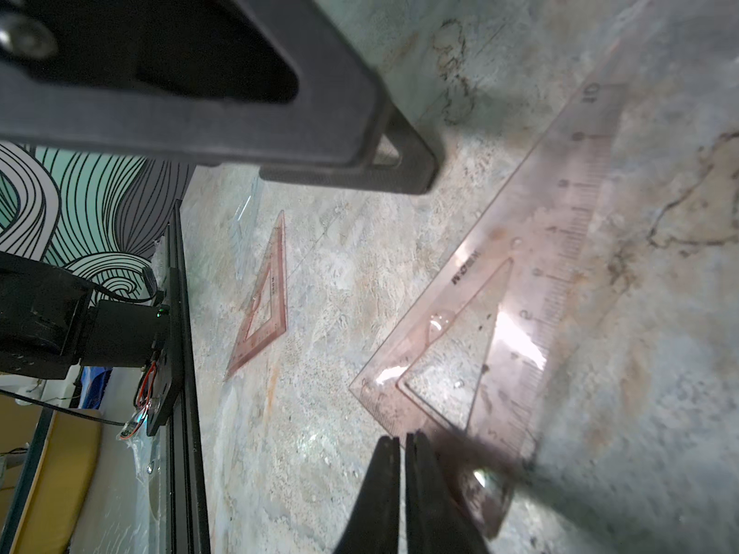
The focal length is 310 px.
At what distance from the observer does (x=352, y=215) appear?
0.150 metres

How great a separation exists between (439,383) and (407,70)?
0.126 metres

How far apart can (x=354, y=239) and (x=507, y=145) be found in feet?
0.246

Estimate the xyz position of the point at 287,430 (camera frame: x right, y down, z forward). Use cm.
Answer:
(-4.0, 7.0, 15.7)

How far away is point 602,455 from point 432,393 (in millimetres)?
46

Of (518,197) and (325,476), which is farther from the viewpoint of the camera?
(325,476)

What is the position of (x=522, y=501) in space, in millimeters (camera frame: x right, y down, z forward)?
(38, 52, 75)

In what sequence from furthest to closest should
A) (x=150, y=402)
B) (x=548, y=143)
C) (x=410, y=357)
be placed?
(x=150, y=402), (x=410, y=357), (x=548, y=143)

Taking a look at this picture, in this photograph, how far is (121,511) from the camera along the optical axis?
1.213ft

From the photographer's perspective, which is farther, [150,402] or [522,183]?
[150,402]

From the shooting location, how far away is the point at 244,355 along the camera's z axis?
21.3 cm

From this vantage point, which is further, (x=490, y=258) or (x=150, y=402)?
(x=150, y=402)

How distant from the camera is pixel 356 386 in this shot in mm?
126

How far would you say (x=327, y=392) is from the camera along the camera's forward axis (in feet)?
0.456

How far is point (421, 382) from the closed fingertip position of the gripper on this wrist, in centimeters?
2.0

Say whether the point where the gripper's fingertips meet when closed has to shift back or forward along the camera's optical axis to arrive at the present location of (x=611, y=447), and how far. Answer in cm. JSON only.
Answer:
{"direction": "back", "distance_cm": 3.2}

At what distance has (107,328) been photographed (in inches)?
13.38

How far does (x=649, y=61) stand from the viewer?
0.070m

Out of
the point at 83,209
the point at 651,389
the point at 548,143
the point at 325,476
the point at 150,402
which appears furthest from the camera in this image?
the point at 83,209

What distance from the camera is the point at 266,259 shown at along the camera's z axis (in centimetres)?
21.4

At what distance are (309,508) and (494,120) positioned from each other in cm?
15.9

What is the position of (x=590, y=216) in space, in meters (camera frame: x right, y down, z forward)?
(0.056, -0.014, 0.074)

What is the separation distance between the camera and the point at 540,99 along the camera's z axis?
0.089m

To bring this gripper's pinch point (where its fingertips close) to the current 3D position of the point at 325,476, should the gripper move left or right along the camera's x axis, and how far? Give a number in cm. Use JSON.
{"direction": "left", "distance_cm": 2.7}

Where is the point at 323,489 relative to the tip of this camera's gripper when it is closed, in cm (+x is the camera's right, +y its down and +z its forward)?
(-2.7, 3.1, 3.4)

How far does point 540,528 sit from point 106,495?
0.580m
